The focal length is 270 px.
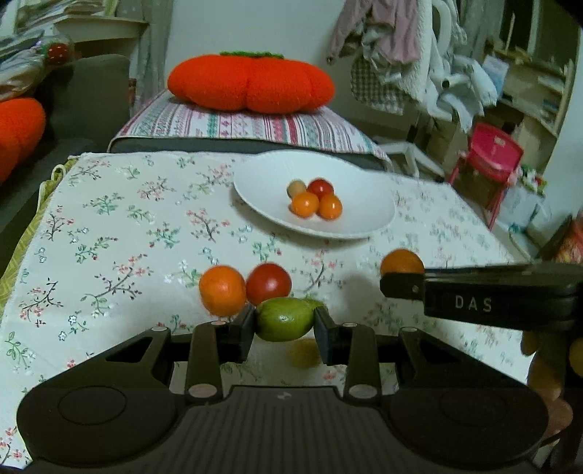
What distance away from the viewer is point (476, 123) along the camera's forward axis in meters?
1.05

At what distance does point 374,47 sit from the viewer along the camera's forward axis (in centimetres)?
86.3

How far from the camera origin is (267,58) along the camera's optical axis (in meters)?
0.45

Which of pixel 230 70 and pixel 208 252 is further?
pixel 230 70

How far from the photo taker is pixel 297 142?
0.47m

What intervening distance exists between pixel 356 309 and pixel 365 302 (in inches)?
0.57

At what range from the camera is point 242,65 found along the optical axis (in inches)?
16.53

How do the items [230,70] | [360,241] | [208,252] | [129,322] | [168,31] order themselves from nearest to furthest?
[129,322] → [208,252] → [360,241] → [230,70] → [168,31]

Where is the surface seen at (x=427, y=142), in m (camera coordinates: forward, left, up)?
(1.950, -1.223, 0.905)

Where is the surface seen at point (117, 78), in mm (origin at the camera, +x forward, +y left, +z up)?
(427, 367, 378)

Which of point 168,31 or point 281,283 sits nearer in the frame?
point 281,283

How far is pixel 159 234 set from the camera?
28.2 centimetres

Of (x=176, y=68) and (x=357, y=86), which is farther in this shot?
(x=357, y=86)

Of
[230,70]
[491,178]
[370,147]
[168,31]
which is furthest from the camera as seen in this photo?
[168,31]

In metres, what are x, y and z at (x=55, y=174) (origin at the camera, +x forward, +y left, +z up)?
(0.298, 0.354, 0.116)

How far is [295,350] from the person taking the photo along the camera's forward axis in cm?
20.0

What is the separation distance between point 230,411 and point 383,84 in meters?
1.39

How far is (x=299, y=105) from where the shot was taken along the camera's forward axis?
0.47 m

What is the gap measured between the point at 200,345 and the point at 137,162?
14.59 inches

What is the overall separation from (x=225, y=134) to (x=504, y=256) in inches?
22.10

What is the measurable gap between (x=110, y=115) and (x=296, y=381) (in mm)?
606

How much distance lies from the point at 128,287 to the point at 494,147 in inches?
58.84

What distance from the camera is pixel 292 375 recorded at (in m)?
0.20
